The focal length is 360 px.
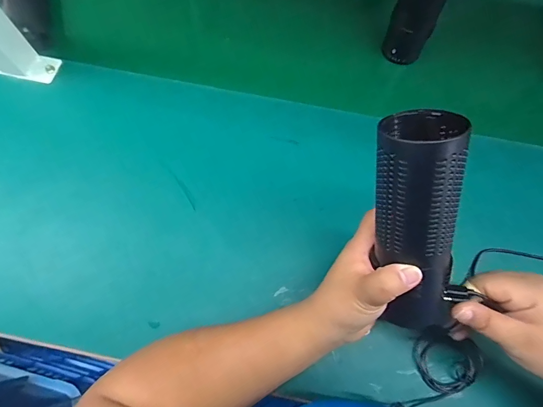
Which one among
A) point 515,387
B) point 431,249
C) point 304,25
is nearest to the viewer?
point 431,249

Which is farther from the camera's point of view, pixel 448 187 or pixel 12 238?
pixel 12 238

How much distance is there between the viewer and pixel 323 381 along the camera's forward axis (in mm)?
368

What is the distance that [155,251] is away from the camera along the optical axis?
0.413 meters

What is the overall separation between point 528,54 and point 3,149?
2.369ft

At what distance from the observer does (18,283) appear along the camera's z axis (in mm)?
391

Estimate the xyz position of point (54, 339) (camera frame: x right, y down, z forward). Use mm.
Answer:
(-225, 141, 370)

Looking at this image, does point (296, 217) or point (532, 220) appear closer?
point (296, 217)

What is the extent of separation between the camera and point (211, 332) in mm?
324

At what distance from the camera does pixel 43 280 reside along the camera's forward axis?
39.4cm

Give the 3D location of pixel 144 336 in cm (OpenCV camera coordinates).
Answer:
(-13.4, 14.0, 37.7)

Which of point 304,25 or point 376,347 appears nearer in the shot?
point 376,347

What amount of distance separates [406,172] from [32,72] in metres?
0.501

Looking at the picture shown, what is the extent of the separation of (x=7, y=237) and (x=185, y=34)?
16.82 inches

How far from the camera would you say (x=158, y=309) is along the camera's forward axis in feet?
1.274

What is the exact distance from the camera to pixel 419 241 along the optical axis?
9.50 inches

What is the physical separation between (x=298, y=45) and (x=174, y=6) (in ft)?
0.753

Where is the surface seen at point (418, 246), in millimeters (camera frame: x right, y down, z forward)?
(101, 29, 244)

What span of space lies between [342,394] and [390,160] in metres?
0.261

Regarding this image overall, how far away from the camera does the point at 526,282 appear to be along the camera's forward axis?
27.7 centimetres

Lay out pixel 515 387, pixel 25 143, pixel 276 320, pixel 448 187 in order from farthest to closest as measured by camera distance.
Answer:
1. pixel 25 143
2. pixel 515 387
3. pixel 276 320
4. pixel 448 187

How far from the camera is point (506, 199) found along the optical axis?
1.610 ft

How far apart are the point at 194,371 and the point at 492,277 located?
256mm
